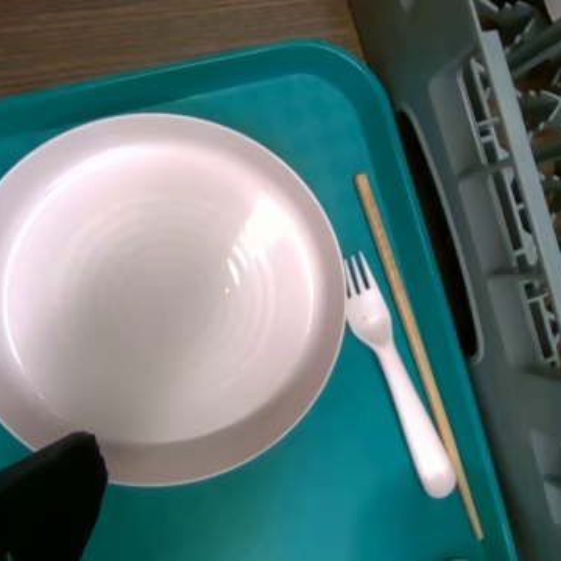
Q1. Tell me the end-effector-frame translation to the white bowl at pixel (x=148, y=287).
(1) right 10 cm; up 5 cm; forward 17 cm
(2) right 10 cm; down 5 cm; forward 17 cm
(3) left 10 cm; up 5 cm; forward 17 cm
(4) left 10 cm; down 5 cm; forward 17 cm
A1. 4

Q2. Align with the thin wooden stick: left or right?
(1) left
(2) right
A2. 2

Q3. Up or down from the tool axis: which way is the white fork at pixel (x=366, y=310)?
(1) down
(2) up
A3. 1

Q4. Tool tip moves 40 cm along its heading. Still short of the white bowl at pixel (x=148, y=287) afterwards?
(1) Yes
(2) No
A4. 2

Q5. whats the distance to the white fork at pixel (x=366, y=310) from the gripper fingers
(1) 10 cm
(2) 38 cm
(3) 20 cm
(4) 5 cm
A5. 3

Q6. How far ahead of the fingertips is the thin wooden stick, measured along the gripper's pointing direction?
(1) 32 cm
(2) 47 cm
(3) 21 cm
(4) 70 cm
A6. 3

